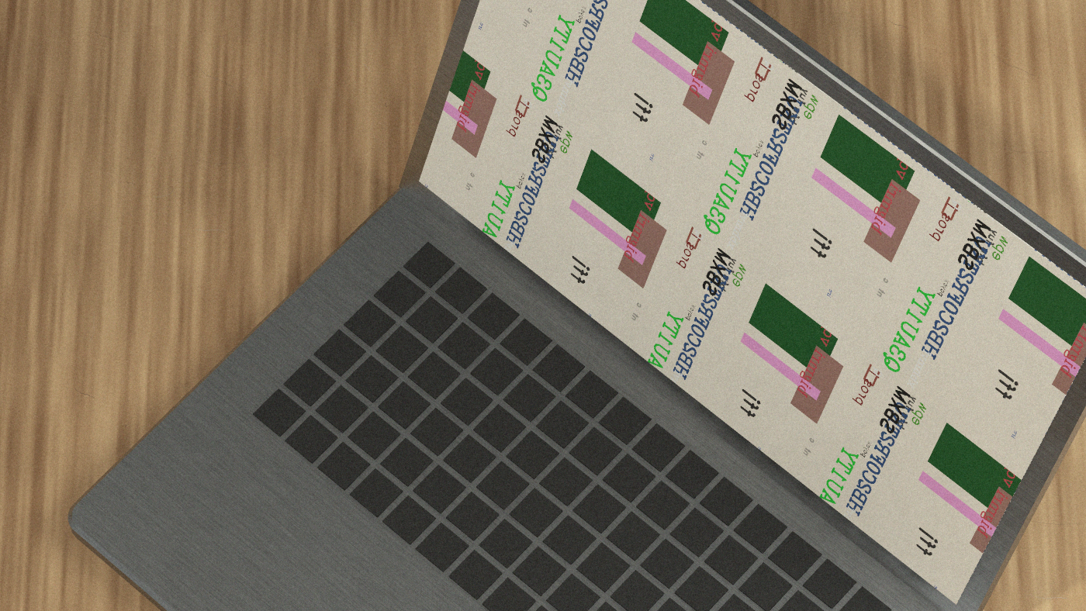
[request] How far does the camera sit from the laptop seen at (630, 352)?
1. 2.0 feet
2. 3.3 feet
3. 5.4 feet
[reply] 3. 5.4 feet
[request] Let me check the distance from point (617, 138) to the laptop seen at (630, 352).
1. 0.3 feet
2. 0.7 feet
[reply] 1. 0.3 feet
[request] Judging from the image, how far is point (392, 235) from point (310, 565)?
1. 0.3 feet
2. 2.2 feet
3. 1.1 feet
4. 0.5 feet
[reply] 4. 0.5 feet
